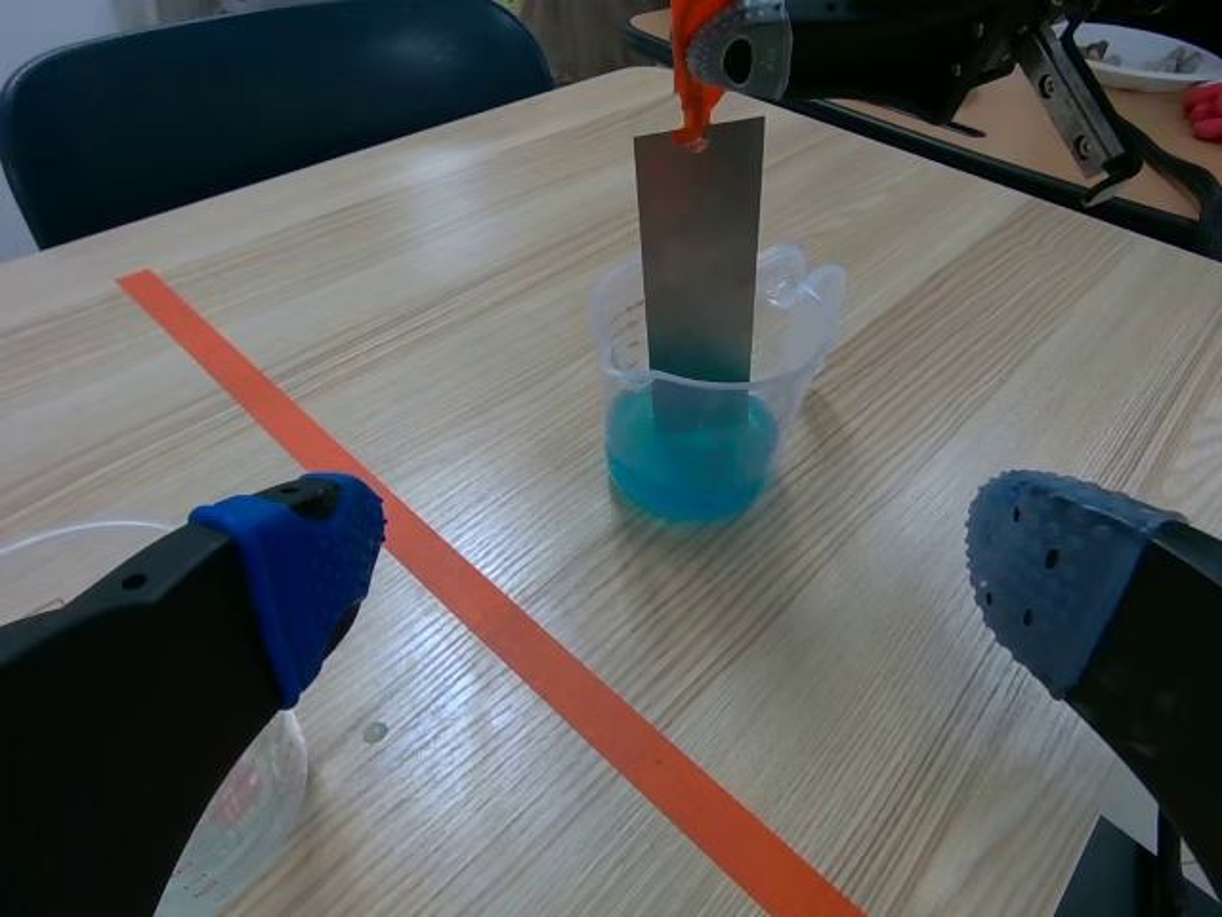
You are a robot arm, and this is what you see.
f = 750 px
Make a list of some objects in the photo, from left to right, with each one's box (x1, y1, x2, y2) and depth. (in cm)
1. dark blue chair: [0, 0, 552, 248]; 49.5 cm
2. clear round container: [0, 520, 307, 917]; 21.4 cm
3. orange tape strip: [118, 271, 861, 917]; 23.0 cm
4. clear plastic measuring cup: [155, 711, 307, 917]; 21.4 cm
5. clear plastic measuring cup: [590, 246, 848, 522]; 30.1 cm
6. white bowl: [1075, 23, 1222, 92]; 80.9 cm

